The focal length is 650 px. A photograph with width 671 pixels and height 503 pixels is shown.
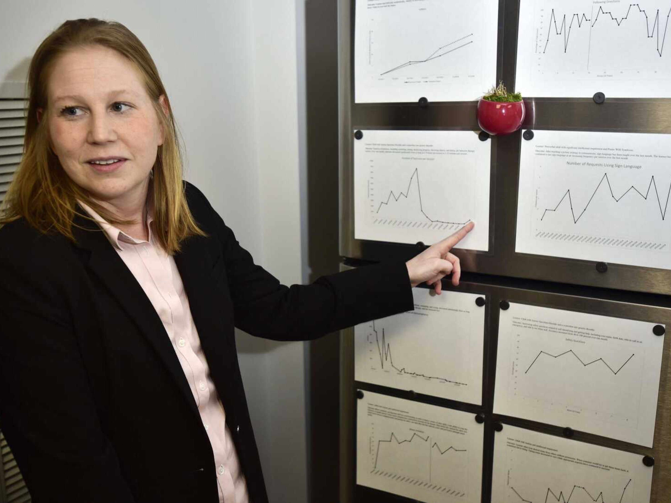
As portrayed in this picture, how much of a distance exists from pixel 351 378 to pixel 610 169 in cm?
74

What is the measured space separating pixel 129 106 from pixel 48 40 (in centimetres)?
16

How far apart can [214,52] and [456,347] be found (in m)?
0.96

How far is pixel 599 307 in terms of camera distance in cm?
126

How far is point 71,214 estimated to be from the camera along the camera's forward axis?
1.10 metres

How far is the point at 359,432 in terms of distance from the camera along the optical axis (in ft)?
5.15

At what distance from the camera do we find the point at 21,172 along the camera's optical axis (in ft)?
3.70

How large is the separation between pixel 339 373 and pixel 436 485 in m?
0.34

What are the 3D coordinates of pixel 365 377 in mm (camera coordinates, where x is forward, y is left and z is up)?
(1539, -70, -296)

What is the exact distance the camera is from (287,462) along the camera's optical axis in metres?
2.03

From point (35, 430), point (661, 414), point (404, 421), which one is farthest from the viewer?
point (404, 421)

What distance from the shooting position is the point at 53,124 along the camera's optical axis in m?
1.08

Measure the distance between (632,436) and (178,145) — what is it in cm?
106

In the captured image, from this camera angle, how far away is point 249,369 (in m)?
1.93

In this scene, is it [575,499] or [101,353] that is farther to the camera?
[575,499]

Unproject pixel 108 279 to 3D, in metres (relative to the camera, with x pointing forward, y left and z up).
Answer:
(1.09, 0.38, -0.05)

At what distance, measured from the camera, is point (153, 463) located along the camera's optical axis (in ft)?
3.83

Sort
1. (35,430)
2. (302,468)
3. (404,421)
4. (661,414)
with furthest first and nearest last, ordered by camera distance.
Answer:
(302,468), (404,421), (661,414), (35,430)

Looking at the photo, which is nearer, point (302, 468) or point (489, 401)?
point (489, 401)

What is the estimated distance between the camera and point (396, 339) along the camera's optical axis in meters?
1.48

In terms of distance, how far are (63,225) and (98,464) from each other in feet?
1.29

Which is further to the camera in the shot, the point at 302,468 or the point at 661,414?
the point at 302,468

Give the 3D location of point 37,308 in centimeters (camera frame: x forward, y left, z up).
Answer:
(102, 47, -9)
